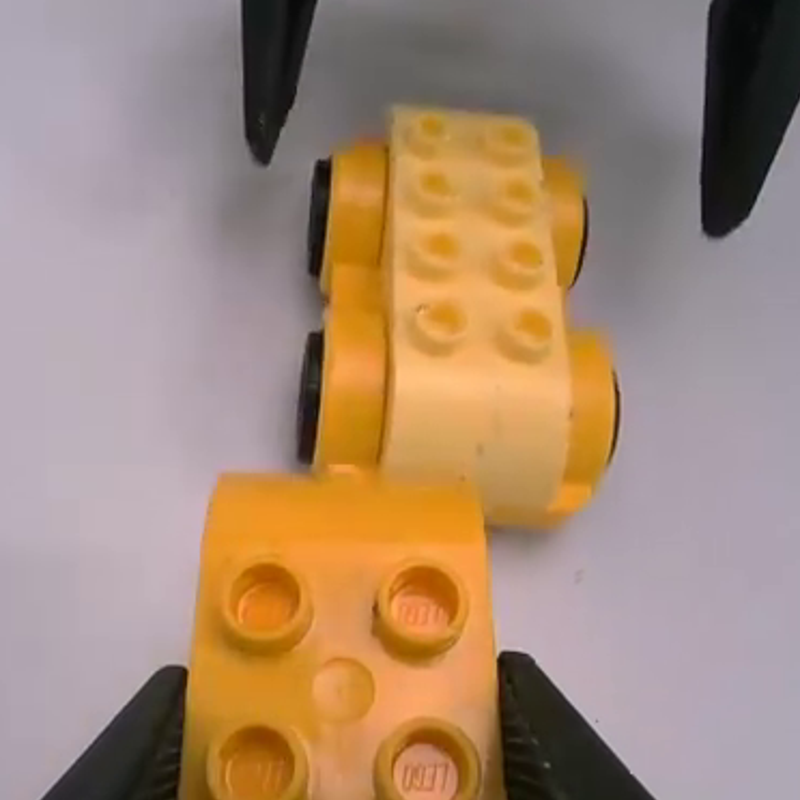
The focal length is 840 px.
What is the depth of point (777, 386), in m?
0.202
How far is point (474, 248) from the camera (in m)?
0.162
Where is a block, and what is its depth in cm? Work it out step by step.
Position in the image: (343, 749)
Opposite edges: (188, 691), (495, 691)
Span in pixels = 495 − 188 = 307 px
Real span ≈ 3.2 cm
Distance = focal length × real span / span in pixels = 840 × 3.2 / 307 = 8.8 cm
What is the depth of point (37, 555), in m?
0.162
